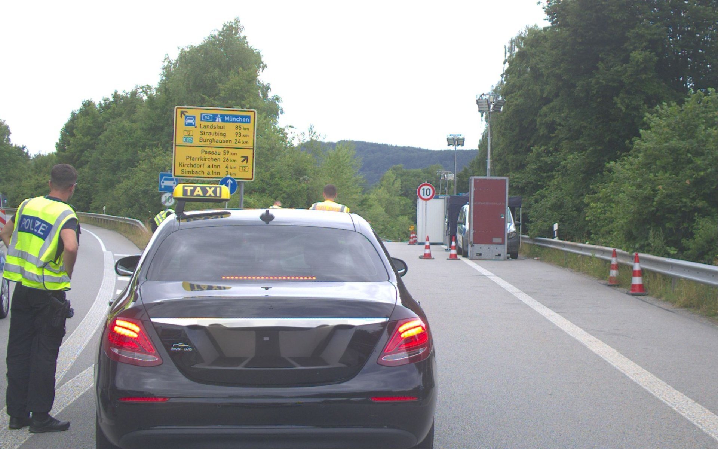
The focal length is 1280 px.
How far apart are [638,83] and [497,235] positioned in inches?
259

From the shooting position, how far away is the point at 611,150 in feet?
140

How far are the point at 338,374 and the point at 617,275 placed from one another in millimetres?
23755

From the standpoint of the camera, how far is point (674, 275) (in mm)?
23568

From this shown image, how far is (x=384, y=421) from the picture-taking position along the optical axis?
20.0ft

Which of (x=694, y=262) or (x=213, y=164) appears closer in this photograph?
(x=694, y=262)

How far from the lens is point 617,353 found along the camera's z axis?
13.6 m

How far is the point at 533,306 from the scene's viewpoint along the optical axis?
66.1 feet

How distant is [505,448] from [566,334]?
7531mm

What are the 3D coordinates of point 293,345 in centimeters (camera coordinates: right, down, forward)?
(-31, 61, 629)

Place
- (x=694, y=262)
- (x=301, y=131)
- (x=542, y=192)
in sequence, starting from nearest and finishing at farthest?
(x=694, y=262) → (x=542, y=192) → (x=301, y=131)

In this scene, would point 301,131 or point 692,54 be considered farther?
point 301,131

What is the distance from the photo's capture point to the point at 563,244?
41.3 meters

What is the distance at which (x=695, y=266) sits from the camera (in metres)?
20.8

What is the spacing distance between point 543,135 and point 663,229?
3489 centimetres

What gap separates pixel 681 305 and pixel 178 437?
1637cm

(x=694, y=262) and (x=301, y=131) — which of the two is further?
(x=301, y=131)

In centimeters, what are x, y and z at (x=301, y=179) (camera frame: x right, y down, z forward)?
(-264, -195, 6127)

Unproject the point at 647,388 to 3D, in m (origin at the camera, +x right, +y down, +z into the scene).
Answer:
(2.48, 1.43, 10.96)

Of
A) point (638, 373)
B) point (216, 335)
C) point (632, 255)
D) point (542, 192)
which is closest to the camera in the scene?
point (216, 335)

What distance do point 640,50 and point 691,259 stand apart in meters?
18.7

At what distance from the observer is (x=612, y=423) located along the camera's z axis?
912cm

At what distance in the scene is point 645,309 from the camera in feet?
66.4
